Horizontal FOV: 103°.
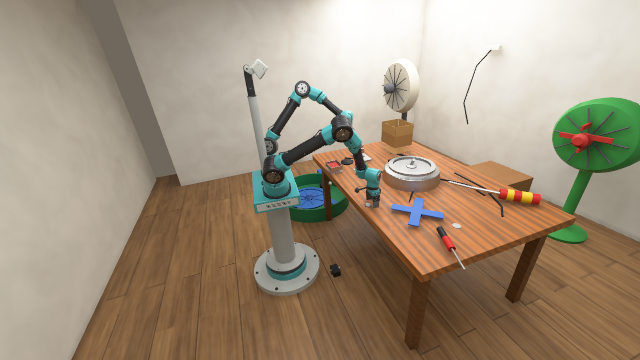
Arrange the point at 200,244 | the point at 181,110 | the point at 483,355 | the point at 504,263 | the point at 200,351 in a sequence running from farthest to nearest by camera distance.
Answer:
the point at 181,110 → the point at 200,244 → the point at 504,263 → the point at 200,351 → the point at 483,355

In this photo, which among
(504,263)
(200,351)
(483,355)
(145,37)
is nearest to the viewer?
(483,355)

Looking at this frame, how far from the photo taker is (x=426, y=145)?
14.249 ft

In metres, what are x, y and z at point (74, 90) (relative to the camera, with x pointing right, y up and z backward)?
(-2.197, 0.801, -2.313)

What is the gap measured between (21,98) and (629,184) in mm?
4576

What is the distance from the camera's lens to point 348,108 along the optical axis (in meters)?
4.01

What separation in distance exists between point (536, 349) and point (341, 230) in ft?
5.12

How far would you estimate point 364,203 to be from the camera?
1656 mm

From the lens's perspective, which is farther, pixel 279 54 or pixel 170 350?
pixel 279 54

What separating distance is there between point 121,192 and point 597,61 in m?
4.60

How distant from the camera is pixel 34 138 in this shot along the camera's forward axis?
1.73m

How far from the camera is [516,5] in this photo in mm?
2633

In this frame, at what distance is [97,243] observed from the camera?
2.15m

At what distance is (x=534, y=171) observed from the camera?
2813 millimetres

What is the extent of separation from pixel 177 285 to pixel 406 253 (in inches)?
72.68

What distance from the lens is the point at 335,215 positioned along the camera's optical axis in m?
2.75

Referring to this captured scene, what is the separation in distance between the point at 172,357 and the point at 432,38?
4.57 m

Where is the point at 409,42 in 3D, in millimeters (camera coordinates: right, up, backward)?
(1347, 2069, -3889)

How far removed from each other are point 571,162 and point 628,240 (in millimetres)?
916

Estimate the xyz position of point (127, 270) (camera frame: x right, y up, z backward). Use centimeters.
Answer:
(-169.3, -79.6, -227.3)

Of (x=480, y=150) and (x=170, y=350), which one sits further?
(x=480, y=150)

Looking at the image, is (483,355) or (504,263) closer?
(483,355)

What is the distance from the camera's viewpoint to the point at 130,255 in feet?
8.02
